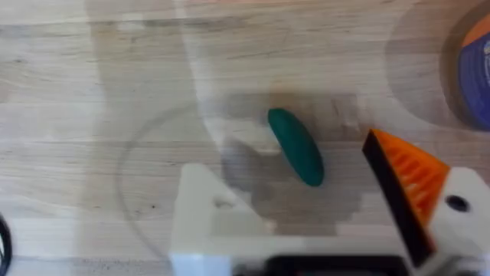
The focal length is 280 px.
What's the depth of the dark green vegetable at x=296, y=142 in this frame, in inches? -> Around 11.2 inches.
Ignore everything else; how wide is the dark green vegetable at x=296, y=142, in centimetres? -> It measures about 3.3 centimetres.
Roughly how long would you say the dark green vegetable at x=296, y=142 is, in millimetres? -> It measures roughly 91 millimetres.
